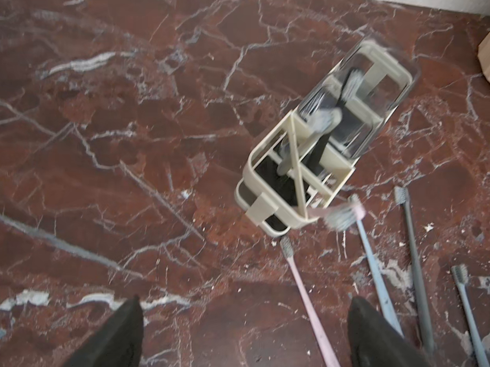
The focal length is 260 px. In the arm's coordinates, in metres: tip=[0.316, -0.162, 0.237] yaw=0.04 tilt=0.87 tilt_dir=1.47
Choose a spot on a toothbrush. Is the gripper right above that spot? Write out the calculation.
Toothbrush: at (323, 339)
Spot straight below the gripper: (212, 288)
Gap right in the image ~ 0.123 m
Gap up in the image ~ -0.050 m
Image right, in the arm's axes = (cos(yaw), sin(yaw)) = (cos(0.04), sin(0.04)) = (0.999, 0.040)
Image up, in the arm's axes = (-sin(yaw), cos(yaw)) = (-0.040, 0.999)
Move = gap right * image right + gap up * image up = 0.123 * (0.999, 0.040) + (-0.050) * (-0.040, 0.999) = (0.125, -0.045) m
Target = tip + move = (0.316, -0.162) + (0.125, -0.045) = (0.441, -0.207) m
Distance to move = sqrt(0.125**2 + (-0.045)**2) = 0.133 m
Lined up (within 0.02 m)? 0.133 >= 0.02, so no
